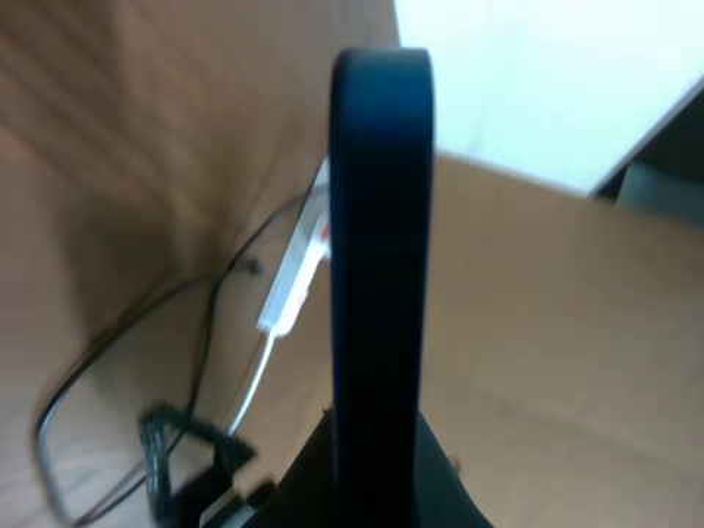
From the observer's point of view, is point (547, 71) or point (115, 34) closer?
point (115, 34)

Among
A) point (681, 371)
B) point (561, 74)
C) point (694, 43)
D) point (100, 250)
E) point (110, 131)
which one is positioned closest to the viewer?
point (110, 131)

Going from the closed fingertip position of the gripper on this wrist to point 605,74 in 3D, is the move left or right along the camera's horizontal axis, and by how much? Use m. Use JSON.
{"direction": "right", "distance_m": 0.310}

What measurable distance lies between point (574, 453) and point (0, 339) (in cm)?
88.0

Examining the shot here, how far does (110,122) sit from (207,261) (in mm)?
158

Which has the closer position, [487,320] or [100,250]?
[100,250]

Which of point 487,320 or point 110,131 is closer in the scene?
point 110,131

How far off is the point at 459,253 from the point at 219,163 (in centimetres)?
66.1

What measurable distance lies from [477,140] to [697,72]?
38.2 centimetres

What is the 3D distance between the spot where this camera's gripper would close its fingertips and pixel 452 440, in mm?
864

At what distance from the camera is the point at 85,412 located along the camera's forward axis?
31.5 cm

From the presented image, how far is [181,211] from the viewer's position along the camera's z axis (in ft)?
1.098

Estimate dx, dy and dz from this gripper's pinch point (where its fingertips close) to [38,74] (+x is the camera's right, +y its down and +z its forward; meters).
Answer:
(-0.136, -0.114, 0.111)

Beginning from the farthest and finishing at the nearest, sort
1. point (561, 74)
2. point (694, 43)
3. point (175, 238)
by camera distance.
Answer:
point (561, 74)
point (694, 43)
point (175, 238)

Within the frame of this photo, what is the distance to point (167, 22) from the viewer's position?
0.854ft

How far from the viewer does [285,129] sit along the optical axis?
0.433 m

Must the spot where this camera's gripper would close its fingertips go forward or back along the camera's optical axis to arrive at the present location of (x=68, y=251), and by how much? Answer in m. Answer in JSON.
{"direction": "forward", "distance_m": 0.160}

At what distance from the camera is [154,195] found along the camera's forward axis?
11.93 inches

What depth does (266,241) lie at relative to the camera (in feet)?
1.582

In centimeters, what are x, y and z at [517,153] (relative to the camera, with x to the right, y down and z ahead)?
(30.3, -20.3, 85.6)

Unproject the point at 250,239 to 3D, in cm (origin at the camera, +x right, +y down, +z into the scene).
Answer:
(-9.4, -2.3, 45.0)

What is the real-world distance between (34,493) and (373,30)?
52.4cm

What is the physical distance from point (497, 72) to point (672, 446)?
2.314 feet

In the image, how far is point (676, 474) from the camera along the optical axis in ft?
2.594

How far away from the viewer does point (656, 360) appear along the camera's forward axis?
2.700 ft

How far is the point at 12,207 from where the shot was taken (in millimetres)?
217

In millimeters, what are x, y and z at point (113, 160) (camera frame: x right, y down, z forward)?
(-127, -55, 261)
